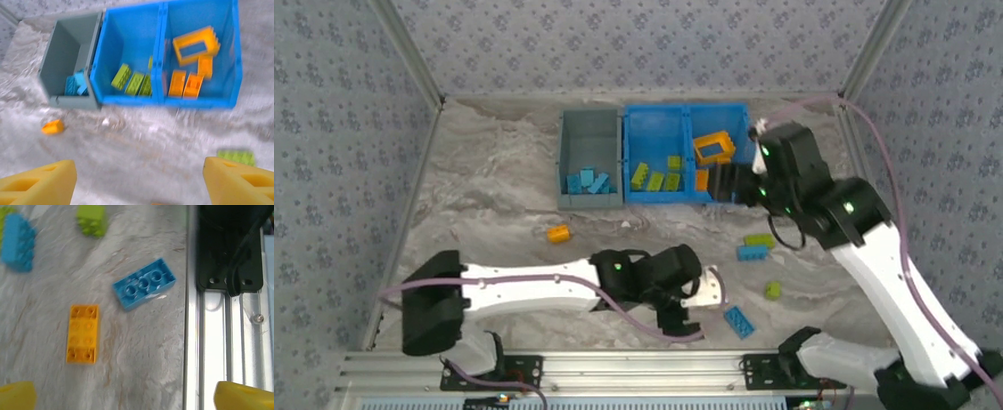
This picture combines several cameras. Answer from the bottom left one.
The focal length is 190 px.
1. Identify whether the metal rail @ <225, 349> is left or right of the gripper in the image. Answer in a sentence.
Horizontally, the metal rail @ <225, 349> is offset from the gripper to the right.
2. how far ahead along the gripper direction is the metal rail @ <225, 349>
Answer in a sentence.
The forward distance from the fingertips along the approach axis to the metal rail @ <225, 349> is 10.6 centimeters.
